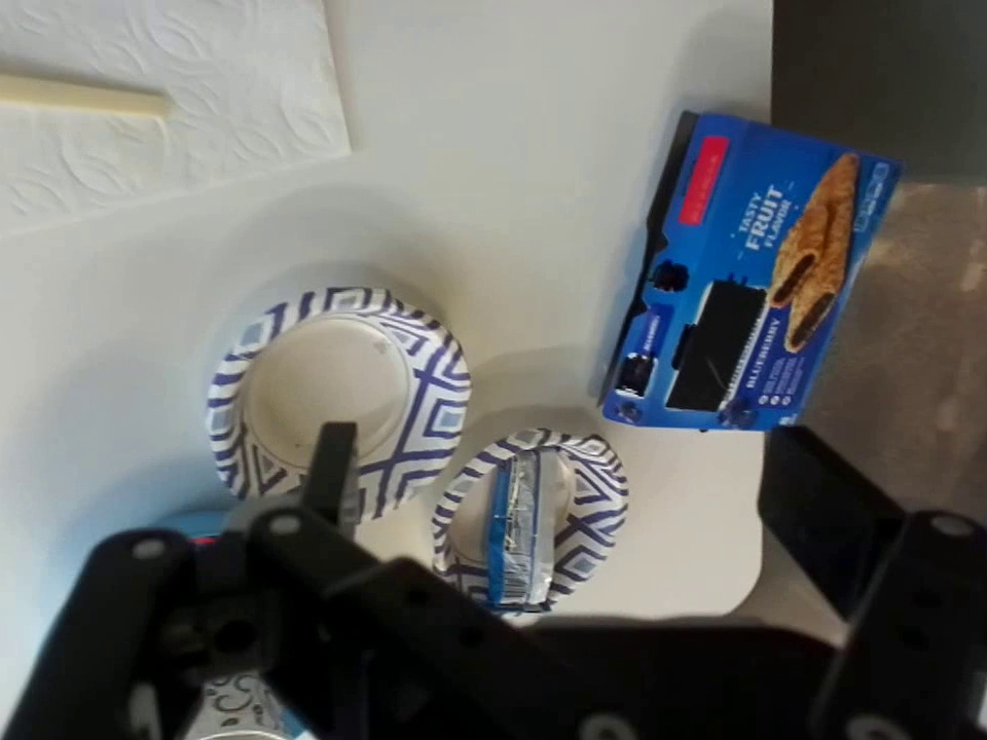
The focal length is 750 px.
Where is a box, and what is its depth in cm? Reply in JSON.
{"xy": [768, 204], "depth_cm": 45.3}
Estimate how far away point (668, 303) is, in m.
0.459
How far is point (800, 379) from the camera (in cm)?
52.0
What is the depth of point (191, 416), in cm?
42.8
